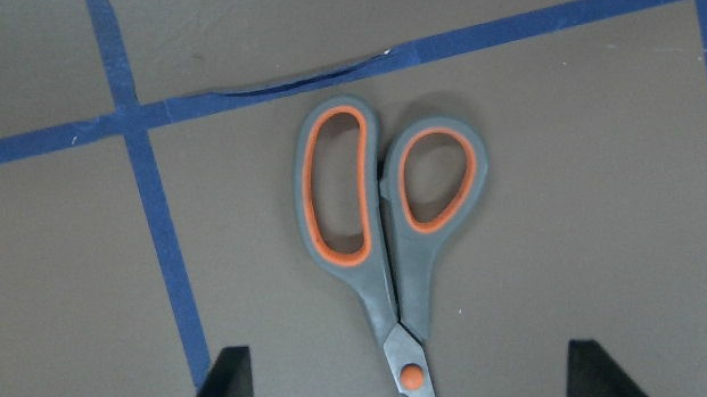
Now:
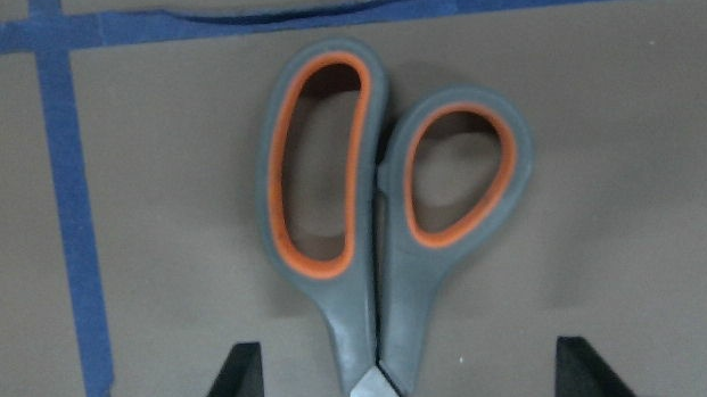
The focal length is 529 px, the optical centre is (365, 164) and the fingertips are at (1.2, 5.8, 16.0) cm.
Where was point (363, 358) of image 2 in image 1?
[389, 318]
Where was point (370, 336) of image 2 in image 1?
[391, 302]
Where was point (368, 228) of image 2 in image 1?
[379, 225]
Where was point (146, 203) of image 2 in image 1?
[216, 230]
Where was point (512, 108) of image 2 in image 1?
[468, 127]
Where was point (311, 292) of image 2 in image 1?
[345, 277]
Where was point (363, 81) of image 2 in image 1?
[360, 122]
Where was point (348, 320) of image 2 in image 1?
[374, 293]
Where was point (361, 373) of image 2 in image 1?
[388, 330]
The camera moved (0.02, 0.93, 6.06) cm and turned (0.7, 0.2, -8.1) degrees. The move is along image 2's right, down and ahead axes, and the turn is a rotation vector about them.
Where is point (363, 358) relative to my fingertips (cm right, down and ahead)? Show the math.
Same point in image 1: (389, 318)
Lens distortion: small
Corrected for the turn = (389, 318) rotated by (-0.7, -0.2, 8.1) degrees = (365, 327)
Shift in y = 327 - 358 = -31 px
Pixels from centre = 327 - 164 = 163 px
Depth = (focal length * move down - pixels from centre * move ahead) / shift = (529 * 0.93 - 163 * 6.06) / (-31) = (491.97 - 987.78) / (-31) = -495.81 / (-31) = 16.0 cm
Right of the camera = (x - centre x) * depth / focal length = (363 - 365) * 16.0 / 529 = -0.1 cm
Down from the camera = (y - centre y) * depth / focal length = (358 - 164) * 16.0 / 529 = 5.9 cm
From the fingertips = (right, down, depth) - fingertips = (-0.1, 5.9, 16.0) - (1.2, 5.8, 16.0) = (-1.3, 0.1, 0.0) cm
Between the fingers? yes
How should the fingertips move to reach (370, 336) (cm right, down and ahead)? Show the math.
Same point in image 1: (391, 302)
Lens distortion: small
Corrected for the turn = (391, 302) rotated by (-0.7, -0.2, 8.1) degrees = (369, 311)
Shift in y = 311 - 336 = -25 px
Pixels from centre = 311 - 164 = 147 px
Depth = (focal length * move down - pixels from centre * move ahead) / shift = (529 * 0.93 - 147 * 6.06) / (-25) = (491.97 - 890.82) / (-25) = -398.85 / (-25) = 16.0 cm
Right of the camera = (x - centre x) * depth / focal length = (370 - 365) * 16.0 / 529 = 0.2 cm
Down from the camera = (y - centre y) * depth / focal length = (336 - 164) * 16.0 / 529 = 5.2 cm
From the fingertips = (right, down, depth) - fingertips = (0.2, 5.2, 16.0) - (1.2, 5.8, 16.0) = (-1.0, -0.6, 0.0) cm
Between the fingers? yes
